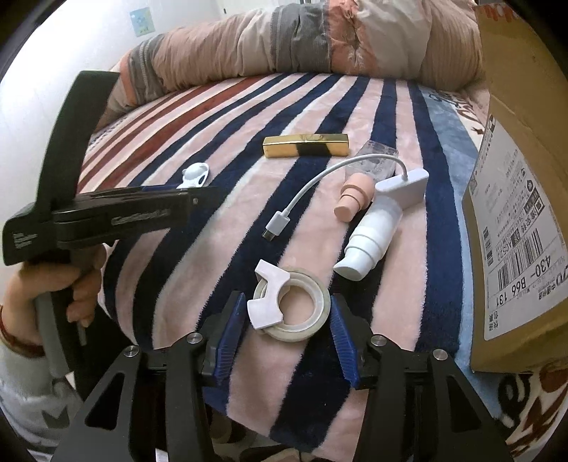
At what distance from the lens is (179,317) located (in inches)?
5.05

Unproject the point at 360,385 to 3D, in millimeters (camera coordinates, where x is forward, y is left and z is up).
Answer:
(61, -27, -50)

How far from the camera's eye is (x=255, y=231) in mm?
158

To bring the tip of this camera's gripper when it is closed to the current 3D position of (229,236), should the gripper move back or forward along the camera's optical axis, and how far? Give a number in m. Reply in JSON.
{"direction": "forward", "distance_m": 0.030}

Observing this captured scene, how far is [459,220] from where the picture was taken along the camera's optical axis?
14.1 cm

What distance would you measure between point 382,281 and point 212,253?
0.12 meters

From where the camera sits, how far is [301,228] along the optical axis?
154mm

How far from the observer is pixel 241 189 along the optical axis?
0.622 ft

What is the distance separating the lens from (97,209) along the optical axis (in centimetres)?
7.5

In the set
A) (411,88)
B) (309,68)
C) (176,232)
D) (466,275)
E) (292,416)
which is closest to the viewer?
(292,416)

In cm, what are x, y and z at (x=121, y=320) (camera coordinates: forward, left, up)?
(13.6, 13.5, -6.5)

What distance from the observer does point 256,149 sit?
22.7 centimetres

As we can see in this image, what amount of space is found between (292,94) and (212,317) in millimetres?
404

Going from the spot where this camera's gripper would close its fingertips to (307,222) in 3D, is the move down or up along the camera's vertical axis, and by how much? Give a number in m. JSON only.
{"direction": "up", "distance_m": 0.051}

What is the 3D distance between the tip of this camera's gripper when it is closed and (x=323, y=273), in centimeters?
2.9

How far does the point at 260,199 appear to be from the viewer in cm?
17.8

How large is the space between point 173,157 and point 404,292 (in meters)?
0.30

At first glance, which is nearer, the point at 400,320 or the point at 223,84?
the point at 400,320

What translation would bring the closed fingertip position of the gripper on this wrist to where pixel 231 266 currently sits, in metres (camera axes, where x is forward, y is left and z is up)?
(0.015, 0.036, 0.021)

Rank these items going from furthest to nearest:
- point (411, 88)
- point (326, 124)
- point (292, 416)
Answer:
point (411, 88)
point (326, 124)
point (292, 416)

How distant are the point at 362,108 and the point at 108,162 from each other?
0.48 metres

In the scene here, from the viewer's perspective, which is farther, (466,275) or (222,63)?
(222,63)

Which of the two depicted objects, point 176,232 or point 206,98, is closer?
point 176,232

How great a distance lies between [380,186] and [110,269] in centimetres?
24.5

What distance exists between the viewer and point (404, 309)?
0.369 ft

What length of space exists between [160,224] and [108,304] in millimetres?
122

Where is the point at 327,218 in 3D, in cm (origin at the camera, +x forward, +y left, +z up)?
(15.7, -3.2, 1.8)
